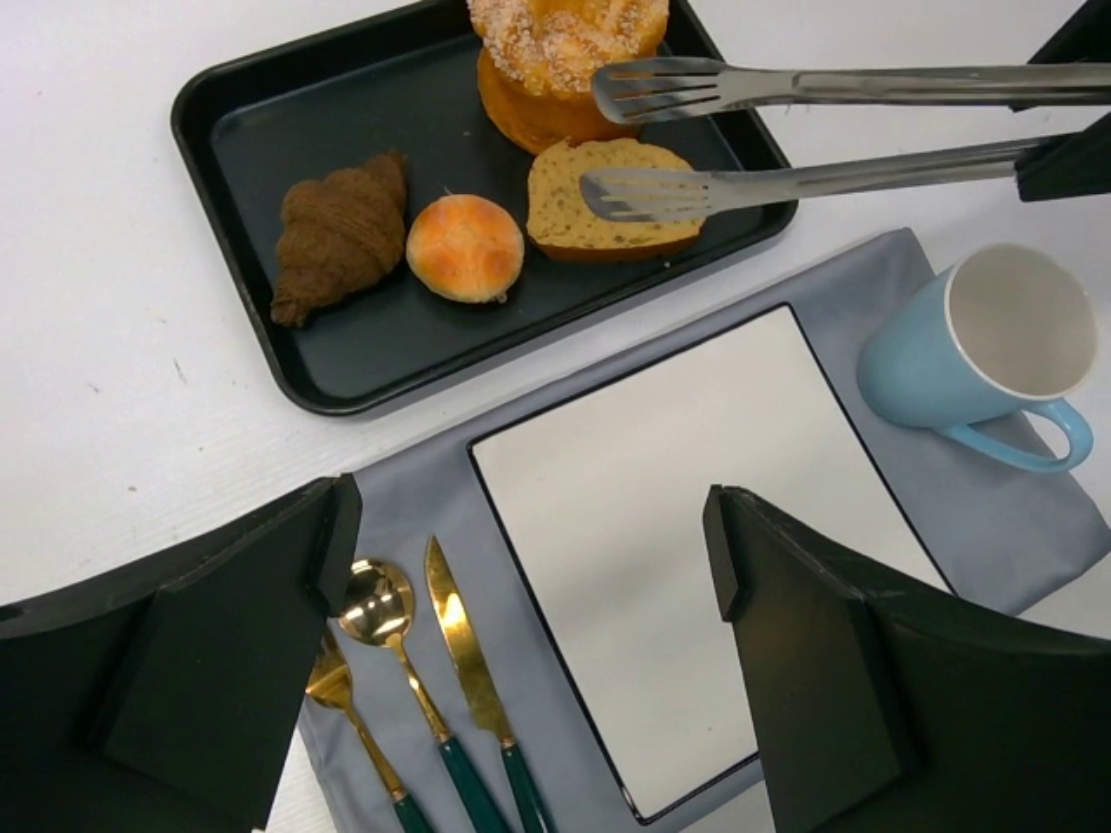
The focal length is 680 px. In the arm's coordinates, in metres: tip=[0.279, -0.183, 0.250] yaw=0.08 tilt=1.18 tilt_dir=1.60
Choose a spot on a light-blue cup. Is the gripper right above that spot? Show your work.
Light-blue cup: at (993, 339)
Where the gripper would land: (498, 577)
Offset right in the picture: about 0.275 m
Offset up in the picture: about 0.130 m
Picture right, in the arm's axes = (cos(yaw), sin(yaw)) = (cos(0.08), sin(0.08)) = (0.997, 0.080)
Picture up, in the arm's axes = (-sin(yaw), cos(yaw)) = (-0.080, 0.997)
Move = offset right * picture right + offset up * picture up = 0.275 * (0.997, 0.080) + 0.130 * (-0.080, 0.997) = (0.264, 0.152) m
New position = tip + move = (0.279, -0.183) + (0.264, 0.152) = (0.543, -0.031) m
Length of the move = sqrt(0.264^2 + 0.152^2) = 0.305 m
Lined up (within 0.02 m)? 0.305 >= 0.02, so no
